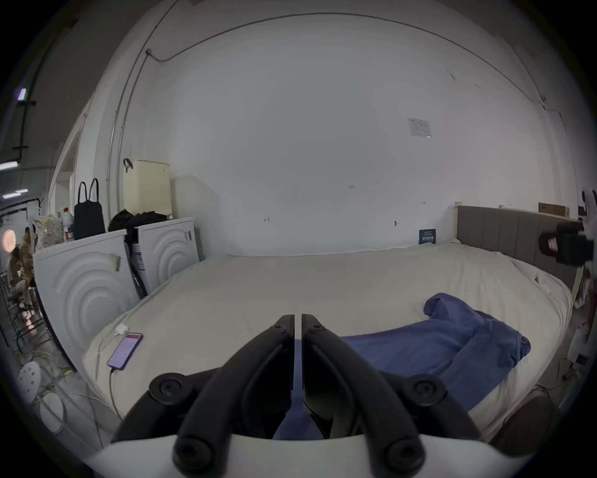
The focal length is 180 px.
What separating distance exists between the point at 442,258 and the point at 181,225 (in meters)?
1.742

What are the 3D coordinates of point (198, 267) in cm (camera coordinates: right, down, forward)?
(-64.3, 17.5, 100.3)

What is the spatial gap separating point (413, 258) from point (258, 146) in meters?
1.333

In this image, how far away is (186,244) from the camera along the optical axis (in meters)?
1.155

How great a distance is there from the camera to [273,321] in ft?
1.630

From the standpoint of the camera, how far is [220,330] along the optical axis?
44.5 centimetres

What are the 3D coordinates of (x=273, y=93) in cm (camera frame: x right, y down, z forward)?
(-21.0, -120.8, 111.9)

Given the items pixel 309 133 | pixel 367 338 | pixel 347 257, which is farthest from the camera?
pixel 309 133

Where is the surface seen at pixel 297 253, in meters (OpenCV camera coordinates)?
(-0.009, 0.107, 1.338)

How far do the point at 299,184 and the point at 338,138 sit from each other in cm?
45.5

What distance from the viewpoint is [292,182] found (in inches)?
49.17

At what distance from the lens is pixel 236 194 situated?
4.290 feet

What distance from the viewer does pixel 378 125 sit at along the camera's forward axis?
109.3 centimetres

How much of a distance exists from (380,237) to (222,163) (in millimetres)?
1382

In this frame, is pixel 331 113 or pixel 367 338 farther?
pixel 331 113

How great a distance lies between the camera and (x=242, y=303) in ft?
1.971

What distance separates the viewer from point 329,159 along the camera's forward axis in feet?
3.912

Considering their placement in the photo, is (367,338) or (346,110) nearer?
(367,338)

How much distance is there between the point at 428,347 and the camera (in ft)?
0.965

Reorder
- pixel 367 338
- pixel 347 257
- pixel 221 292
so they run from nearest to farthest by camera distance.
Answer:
pixel 367 338 → pixel 221 292 → pixel 347 257

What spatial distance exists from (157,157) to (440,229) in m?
2.793

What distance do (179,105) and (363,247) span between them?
226.5 cm
